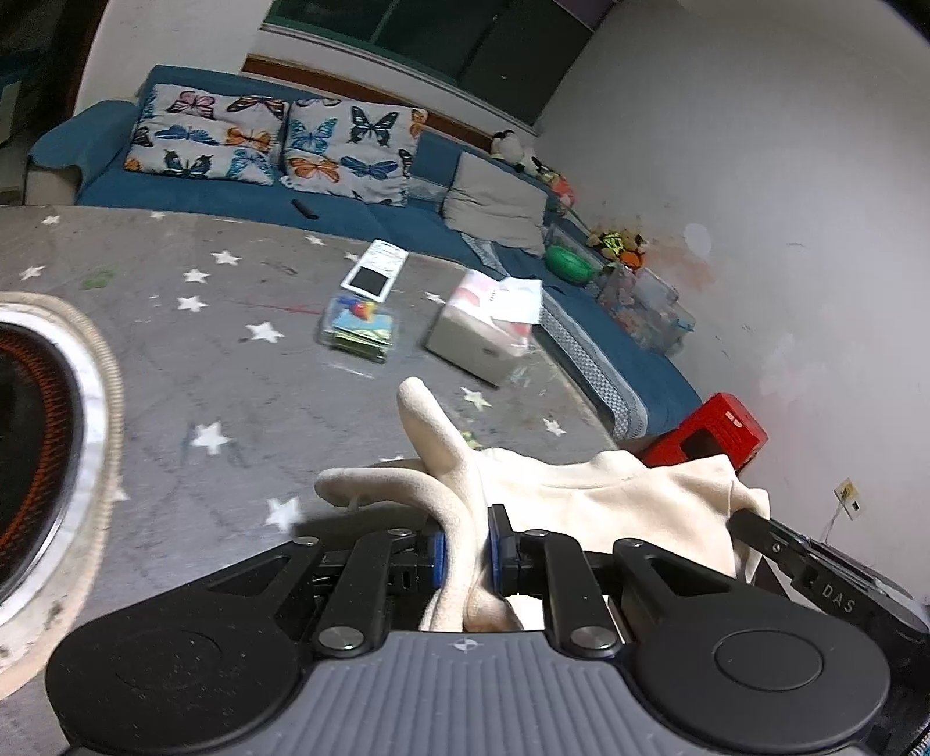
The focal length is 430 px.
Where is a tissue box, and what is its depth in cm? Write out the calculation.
Location: (472, 337)
Opposite edges: (444, 306), (527, 351)
Apparent span = √((527 - 444)² + (351 - 306)²) = 94 px
Actual span ≈ 8.9 cm
Distance from the camera = focal length · actual span / apparent span = 430 · 8.9 / 94 = 40.7 cm
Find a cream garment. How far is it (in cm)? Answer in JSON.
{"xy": [611, 497], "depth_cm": 20.8}
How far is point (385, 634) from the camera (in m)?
0.06
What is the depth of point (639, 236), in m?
2.09
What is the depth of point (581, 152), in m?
2.43
